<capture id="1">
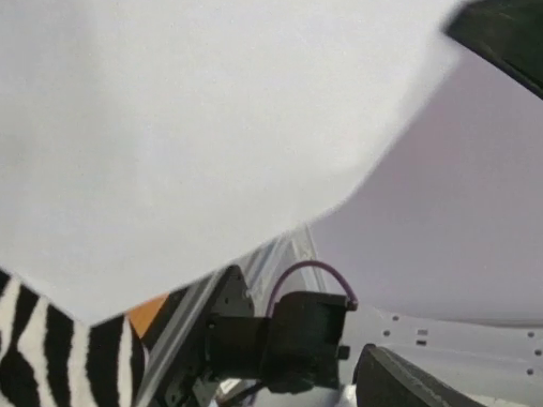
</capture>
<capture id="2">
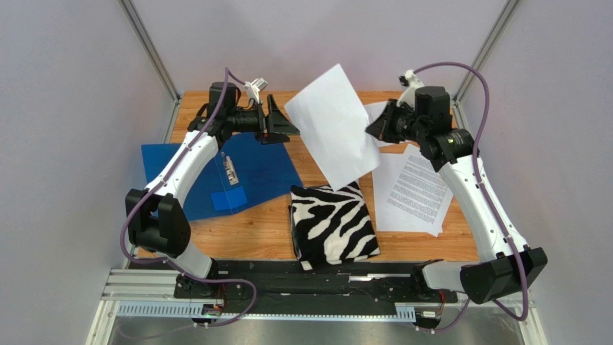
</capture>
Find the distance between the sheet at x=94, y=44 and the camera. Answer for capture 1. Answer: It's roughly 8.7 inches from the lens.
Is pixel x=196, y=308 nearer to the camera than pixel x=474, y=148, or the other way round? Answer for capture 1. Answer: Pixel x=196, y=308, it seems.
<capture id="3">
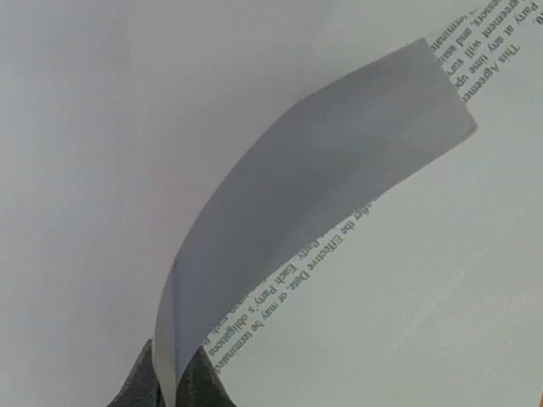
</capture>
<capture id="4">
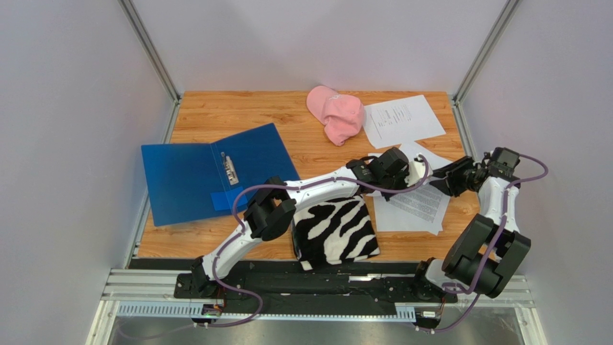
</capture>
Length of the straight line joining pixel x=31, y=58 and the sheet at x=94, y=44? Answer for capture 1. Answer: Around 0.8 inches.
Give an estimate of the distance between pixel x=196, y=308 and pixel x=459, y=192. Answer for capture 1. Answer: Around 15.7 inches.
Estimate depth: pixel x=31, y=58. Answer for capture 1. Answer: It's roughly 8.5 inches from the lens.
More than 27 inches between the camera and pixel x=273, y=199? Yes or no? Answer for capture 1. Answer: No.
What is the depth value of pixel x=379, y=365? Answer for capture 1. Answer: 5.3 inches from the camera.
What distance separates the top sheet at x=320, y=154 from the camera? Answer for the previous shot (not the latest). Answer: 8.6 inches.
